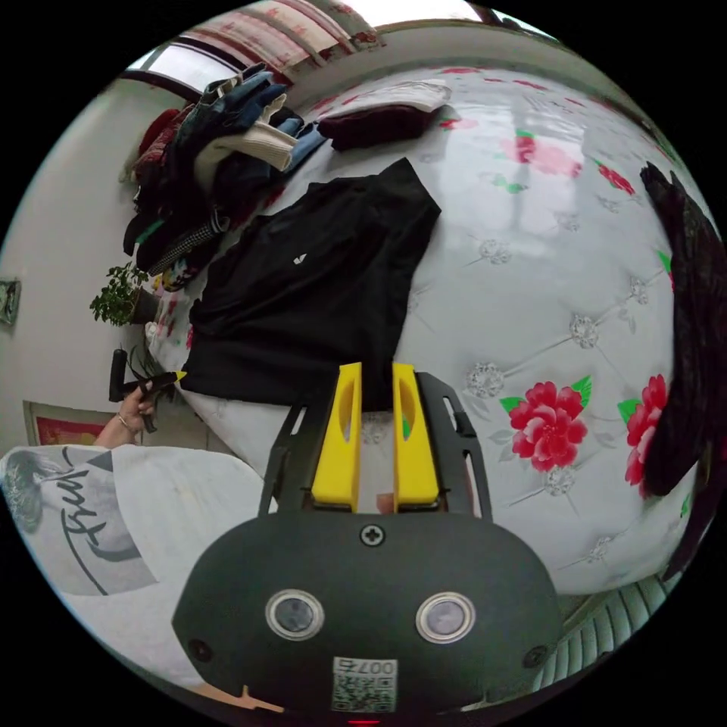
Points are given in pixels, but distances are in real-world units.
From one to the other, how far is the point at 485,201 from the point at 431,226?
8.5 centimetres

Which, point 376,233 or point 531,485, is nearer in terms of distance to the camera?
point 531,485

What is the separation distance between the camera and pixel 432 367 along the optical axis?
0.198m

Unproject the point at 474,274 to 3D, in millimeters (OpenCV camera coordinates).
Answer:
(116, -99, 189)

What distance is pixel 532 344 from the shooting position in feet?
0.519

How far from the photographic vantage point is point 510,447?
156 mm

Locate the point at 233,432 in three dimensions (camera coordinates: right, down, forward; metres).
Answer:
(-0.224, 0.106, 0.327)

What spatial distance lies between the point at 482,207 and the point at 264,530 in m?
0.331

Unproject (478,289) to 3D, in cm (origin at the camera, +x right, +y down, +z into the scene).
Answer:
(11.7, -8.1, 18.6)

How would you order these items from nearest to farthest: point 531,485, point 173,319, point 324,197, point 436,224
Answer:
point 531,485, point 436,224, point 324,197, point 173,319

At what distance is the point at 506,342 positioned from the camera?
0.558ft

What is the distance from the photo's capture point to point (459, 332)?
0.191 m

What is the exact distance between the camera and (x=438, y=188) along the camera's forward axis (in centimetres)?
21.9

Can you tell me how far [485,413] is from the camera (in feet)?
0.562

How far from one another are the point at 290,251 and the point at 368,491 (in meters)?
0.371

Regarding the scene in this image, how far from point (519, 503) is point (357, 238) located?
346 mm

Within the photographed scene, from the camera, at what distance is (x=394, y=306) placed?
0.221m

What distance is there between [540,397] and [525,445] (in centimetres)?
4.4

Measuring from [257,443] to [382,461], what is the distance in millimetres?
202

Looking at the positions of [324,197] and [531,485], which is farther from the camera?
[324,197]

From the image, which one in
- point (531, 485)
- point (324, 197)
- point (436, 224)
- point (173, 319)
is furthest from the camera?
point (173, 319)

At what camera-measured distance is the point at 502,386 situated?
0.550 ft
